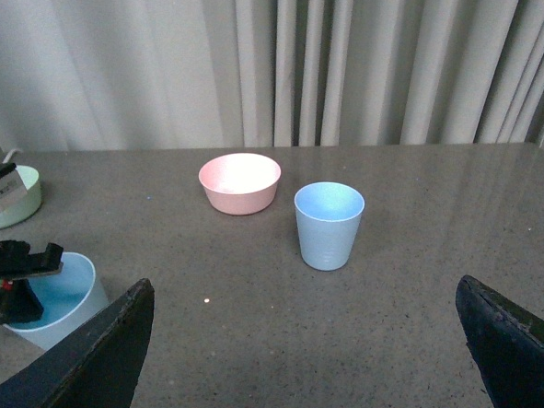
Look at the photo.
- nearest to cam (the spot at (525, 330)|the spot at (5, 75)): spot at (525, 330)
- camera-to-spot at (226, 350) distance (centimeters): 34.3
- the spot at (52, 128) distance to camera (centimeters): 70.9
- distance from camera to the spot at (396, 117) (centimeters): 71.1
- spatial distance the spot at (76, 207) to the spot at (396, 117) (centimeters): 58.7
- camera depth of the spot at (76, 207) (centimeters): 55.4
